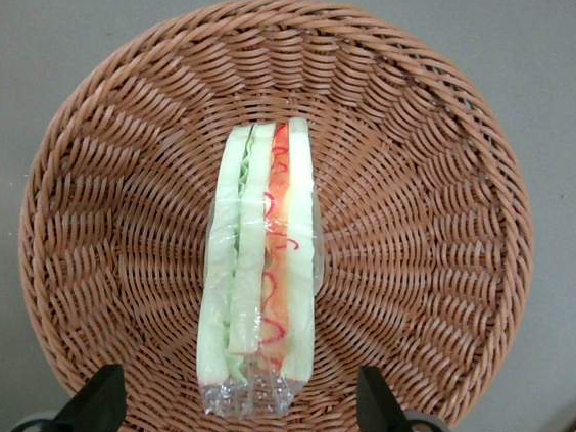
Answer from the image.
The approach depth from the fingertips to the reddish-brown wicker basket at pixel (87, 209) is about 9.4 centimeters.
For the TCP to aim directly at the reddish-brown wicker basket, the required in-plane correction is 10.3 centimeters to the left and 6.0 centimeters up.
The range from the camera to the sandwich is 17.8 centimeters.
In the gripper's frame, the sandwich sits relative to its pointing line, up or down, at 4.3 centimeters up.
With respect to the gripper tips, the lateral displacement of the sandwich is 0.6 centimeters to the right.
